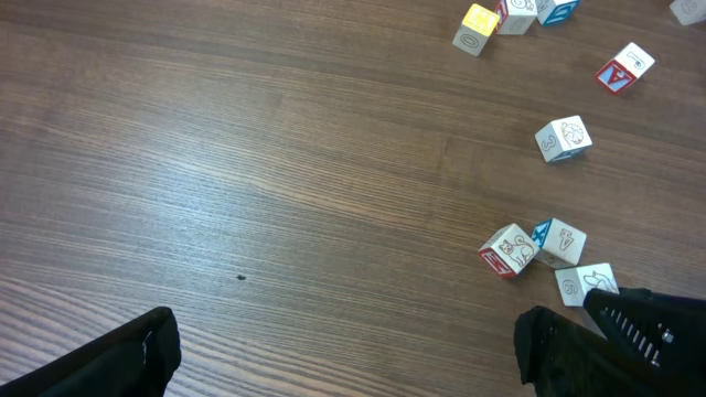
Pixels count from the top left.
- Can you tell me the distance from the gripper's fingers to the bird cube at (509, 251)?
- 23 cm
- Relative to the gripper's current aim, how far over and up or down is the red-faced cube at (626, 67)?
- right by 26 cm; up by 4 cm
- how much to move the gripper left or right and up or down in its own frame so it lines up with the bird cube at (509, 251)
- right by 12 cm; down by 9 cm
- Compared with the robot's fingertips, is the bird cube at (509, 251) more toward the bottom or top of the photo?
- top
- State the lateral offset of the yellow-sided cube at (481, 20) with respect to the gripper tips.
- right by 12 cm
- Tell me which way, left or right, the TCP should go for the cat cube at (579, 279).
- right
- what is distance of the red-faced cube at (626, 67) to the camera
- 34 cm
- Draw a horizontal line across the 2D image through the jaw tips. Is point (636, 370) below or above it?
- below
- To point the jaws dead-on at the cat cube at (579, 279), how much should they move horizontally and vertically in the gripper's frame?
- right by 18 cm; down by 11 cm
